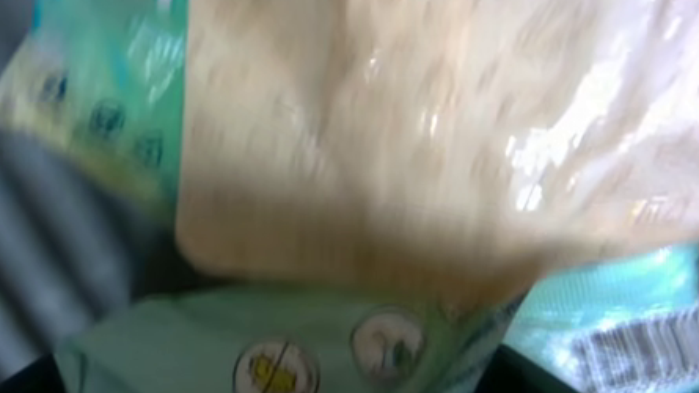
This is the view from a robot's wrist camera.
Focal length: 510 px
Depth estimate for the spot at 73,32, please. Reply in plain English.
Estimated at 70 millimeters.
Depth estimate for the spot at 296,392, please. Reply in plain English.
Estimated at 73 millimeters.
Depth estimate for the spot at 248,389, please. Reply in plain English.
Estimated at 72 millimeters.
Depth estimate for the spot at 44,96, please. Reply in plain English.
Estimated at 71 millimeters.
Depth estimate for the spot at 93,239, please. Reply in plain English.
Estimated at 102 millimeters.
